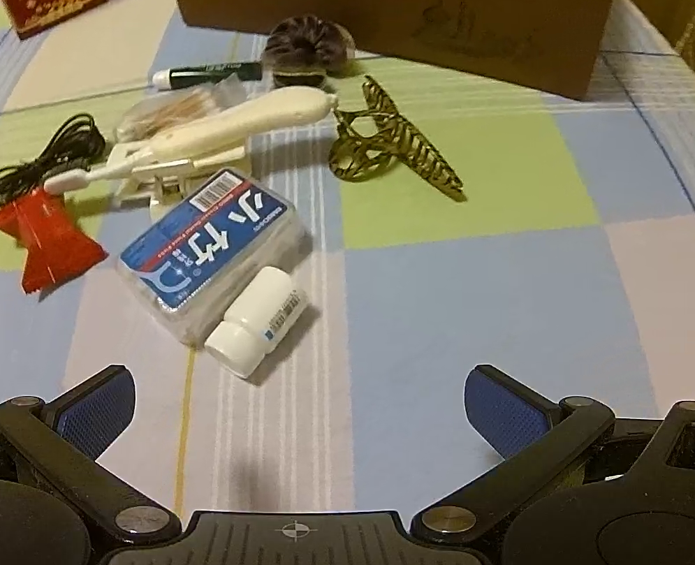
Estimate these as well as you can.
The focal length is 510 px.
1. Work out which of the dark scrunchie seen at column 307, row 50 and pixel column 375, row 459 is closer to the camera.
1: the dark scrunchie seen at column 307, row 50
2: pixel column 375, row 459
2
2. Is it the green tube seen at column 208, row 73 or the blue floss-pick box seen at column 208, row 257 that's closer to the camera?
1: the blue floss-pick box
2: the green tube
1
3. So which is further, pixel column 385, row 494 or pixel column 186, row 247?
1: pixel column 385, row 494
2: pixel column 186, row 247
2
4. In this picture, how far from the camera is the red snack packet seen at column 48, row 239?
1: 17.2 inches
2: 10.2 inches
2
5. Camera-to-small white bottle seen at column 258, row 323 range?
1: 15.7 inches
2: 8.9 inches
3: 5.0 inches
2
